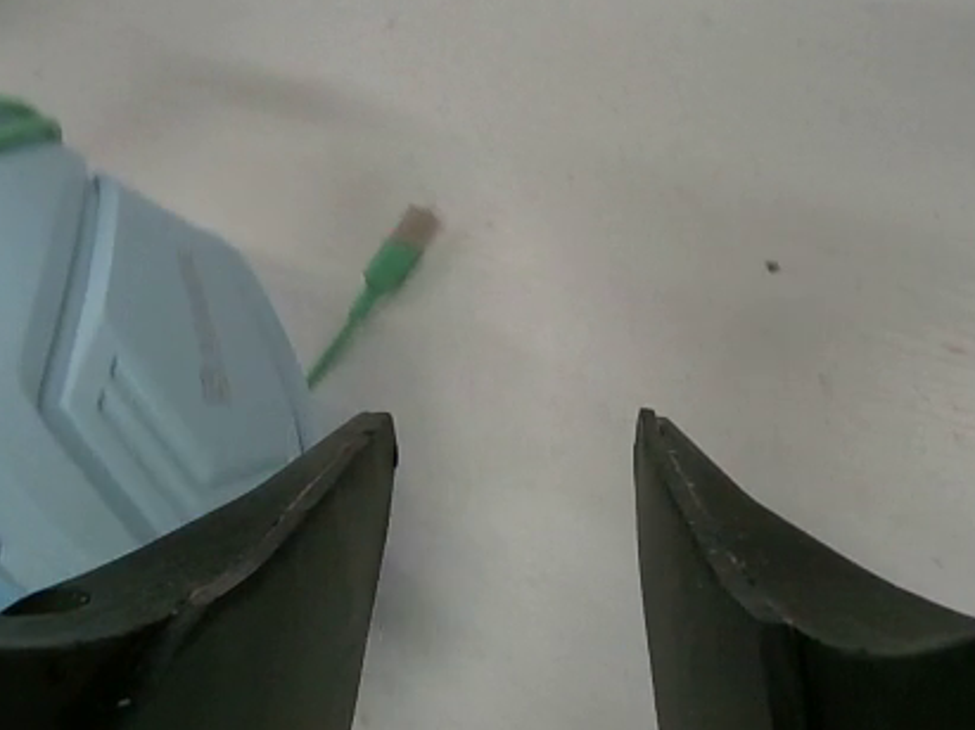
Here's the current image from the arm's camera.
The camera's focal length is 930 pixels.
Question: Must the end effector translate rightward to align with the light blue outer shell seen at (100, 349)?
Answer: no

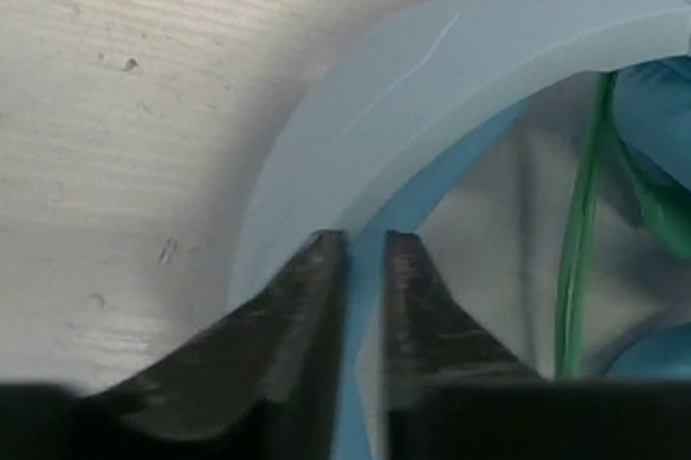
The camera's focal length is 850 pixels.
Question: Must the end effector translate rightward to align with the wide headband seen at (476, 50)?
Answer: yes

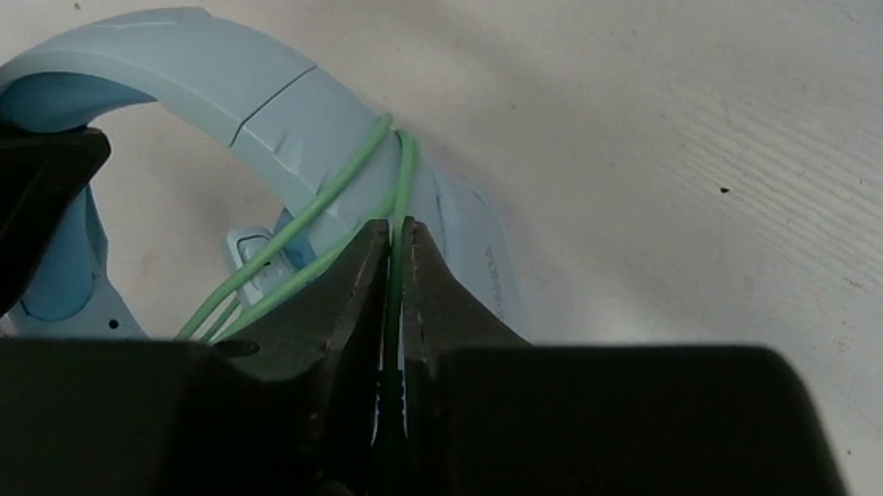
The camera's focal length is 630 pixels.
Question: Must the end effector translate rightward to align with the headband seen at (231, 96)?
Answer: no

